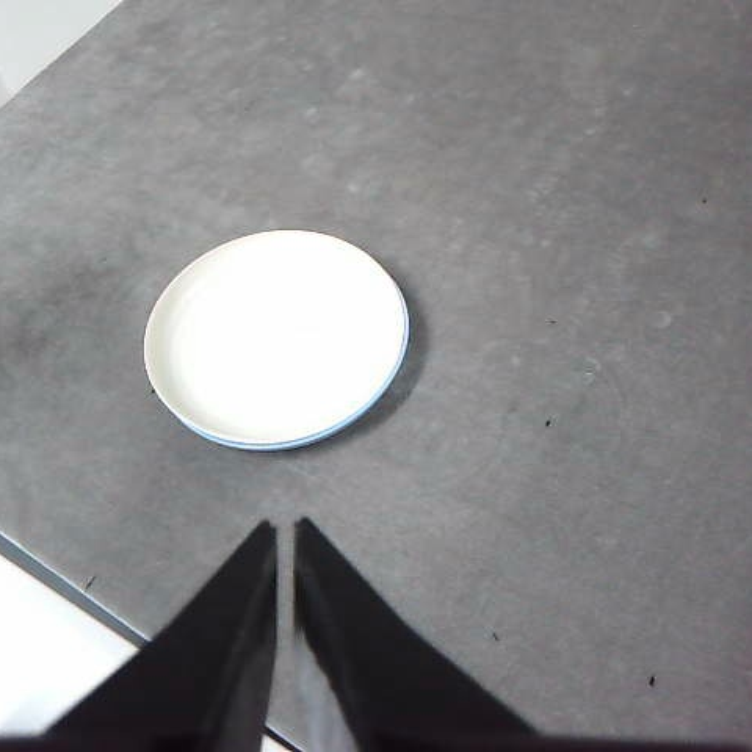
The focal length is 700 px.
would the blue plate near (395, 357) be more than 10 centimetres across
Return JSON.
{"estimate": true}
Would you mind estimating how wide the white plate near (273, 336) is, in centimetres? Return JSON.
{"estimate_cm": 19.7}
